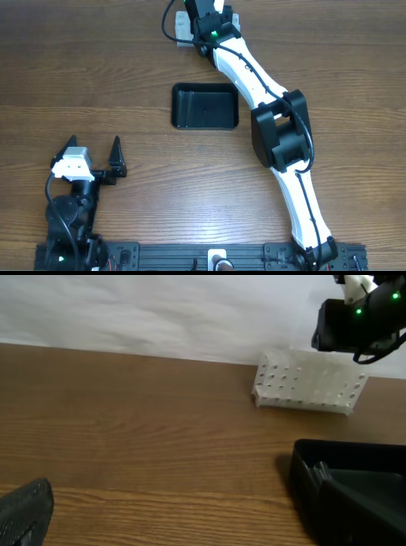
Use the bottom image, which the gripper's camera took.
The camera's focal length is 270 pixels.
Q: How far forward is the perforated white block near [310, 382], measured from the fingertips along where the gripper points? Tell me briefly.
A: About 36.3 centimeters.
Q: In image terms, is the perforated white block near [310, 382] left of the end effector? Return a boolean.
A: false
